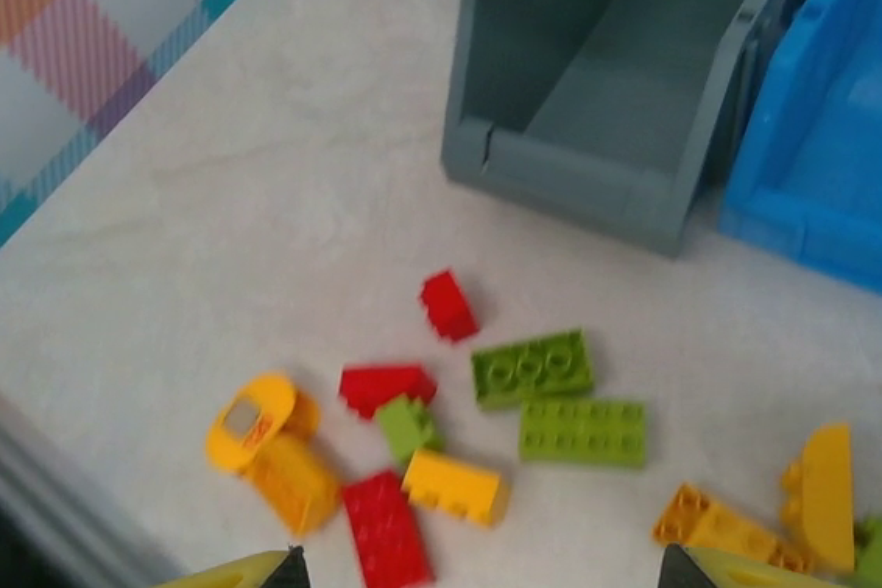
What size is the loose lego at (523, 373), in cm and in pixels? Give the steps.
Real size ≈ 6.4 cm
Edges: (474, 383), (590, 360)
Apparent size = √((590 - 474)² + (383 - 360)²) = 118 px
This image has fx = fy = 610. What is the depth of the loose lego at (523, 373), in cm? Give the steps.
Distance from the camera = focal length × real size / apparent size = 610 × 6.4 / 118 = 33.1 cm
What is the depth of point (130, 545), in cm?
37.0
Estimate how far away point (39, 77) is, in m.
0.54
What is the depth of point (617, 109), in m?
0.41
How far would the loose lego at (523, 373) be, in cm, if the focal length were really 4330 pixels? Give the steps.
Distance from the camera = focal length × real size / apparent size = 4330 × 6.4 / 118 = 234.8 cm
